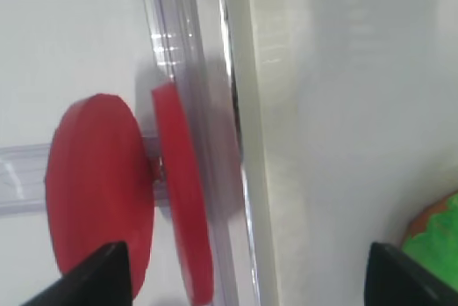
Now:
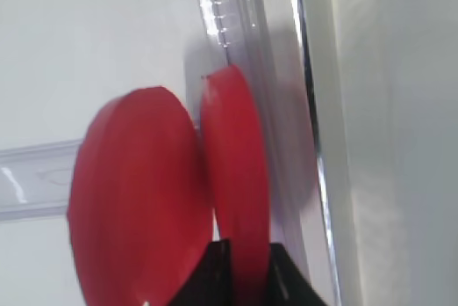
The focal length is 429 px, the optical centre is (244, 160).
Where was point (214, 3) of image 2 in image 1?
[163, 35]
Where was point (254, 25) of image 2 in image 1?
[194, 58]
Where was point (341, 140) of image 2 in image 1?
[261, 153]
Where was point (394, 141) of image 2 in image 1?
[301, 154]
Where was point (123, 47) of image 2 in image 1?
[83, 68]
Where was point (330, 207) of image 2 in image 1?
[252, 210]
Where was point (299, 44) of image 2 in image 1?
[229, 74]
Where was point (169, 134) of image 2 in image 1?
[121, 137]
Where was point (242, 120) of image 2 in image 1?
[182, 117]
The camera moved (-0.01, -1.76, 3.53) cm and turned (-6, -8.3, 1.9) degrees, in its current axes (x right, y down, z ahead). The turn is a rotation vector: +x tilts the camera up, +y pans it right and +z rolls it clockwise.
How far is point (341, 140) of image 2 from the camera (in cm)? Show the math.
Match in image 1: (261, 153)
Lens distortion: small
Without the rotation = (261, 153) rotated by (6, 8.3, -1.9) degrees = (323, 106)
Shift in y = 106 - 140 = -34 px
Pixels from centre = 106 - 160 = -54 px
Depth = (focal length * move down - pixels from centre * move ahead) / shift = (429 * (-1.76) - (-54) * 3.53) / (-34) = (-755.04 - (-190.62)) / (-34) = -564.42 / (-34) = 16.6 cm
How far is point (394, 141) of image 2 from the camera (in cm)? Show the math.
Match in image 1: (301, 154)
Lens distortion: small
Without the rotation = (301, 154) rotated by (6, 8.3, -1.9) degrees = (366, 105)
Shift in y = 105 - 141 = -36 px
Pixels from centre = 105 - 160 = -55 px
Depth = (focal length * move down - pixels from centre * move ahead) / shift = (429 * (-1.76) - (-55) * 3.53) / (-36) = (-755.04 - (-194.15)) / (-36) = -560.89 / (-36) = 15.6 cm
